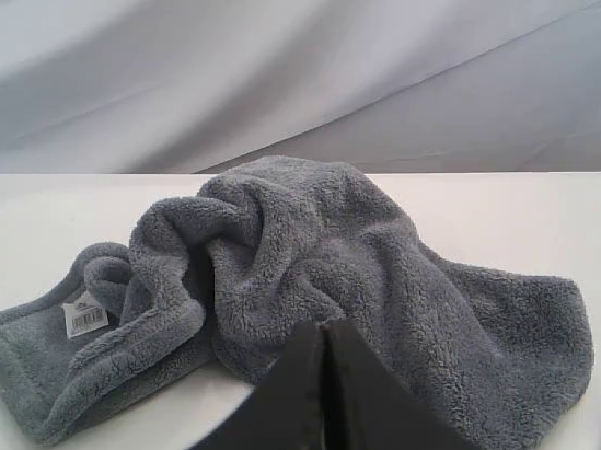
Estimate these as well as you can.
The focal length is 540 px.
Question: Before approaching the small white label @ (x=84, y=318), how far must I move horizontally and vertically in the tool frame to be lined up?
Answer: 18.6 centimeters to the left, 13.6 centimeters down.

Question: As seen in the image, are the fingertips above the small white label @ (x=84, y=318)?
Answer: No.

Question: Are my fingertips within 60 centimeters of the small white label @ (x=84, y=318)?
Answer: Yes.

